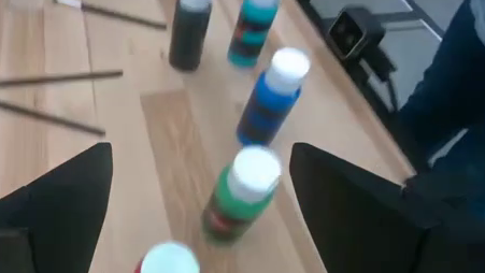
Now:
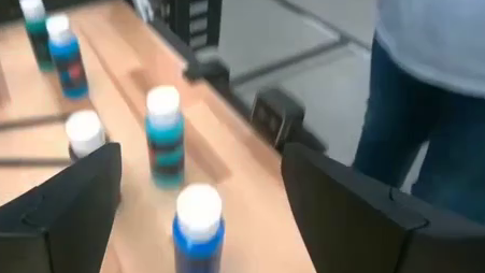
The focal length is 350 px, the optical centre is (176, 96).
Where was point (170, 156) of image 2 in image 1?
[254, 36]
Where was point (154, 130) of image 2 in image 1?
[250, 6]
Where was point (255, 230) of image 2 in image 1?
[309, 118]
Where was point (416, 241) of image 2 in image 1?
on the gripper
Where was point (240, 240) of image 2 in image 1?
[294, 121]
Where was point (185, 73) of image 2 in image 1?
out of view
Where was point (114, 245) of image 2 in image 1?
[188, 96]
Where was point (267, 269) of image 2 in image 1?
hidden
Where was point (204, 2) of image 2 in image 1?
out of view
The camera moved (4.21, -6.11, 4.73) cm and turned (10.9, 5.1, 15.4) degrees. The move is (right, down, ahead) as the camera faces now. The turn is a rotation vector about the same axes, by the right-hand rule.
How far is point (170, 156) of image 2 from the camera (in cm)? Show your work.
Same point in image 1: (254, 36)
Lens distortion: small
Without the rotation = (254, 36) rotated by (-10.9, -5.1, -15.4) degrees = (212, 89)
Parallax in y = 89 - 156 = -67 px
Pixels from centre = 89 - 96 = -7 px
Depth = (focal length · move down - pixels from centre · move ahead) / parallax = (350 · (-6.11) - (-7) · 4.73) / (-67) = (-2138.5 - (-33.11)) / (-67) = -2105.39 / (-67) = 31.4 cm
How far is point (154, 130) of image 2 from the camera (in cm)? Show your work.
Same point in image 1: (250, 6)
Lens distortion: small
Without the rotation = (250, 6) rotated by (-10.9, -5.1, -15.4) degrees = (200, 63)
Parallax in y = 63 - 130 = -67 px
Pixels from centre = 63 - 96 = -33 px
Depth = (focal length · move down - pixels from centre · move ahead) / parallax = (350 · (-6.11) - (-33) · 4.73) / (-67) = (-2138.5 - (-156.09)) / (-67) = -1982.41 / (-67) = 29.6 cm
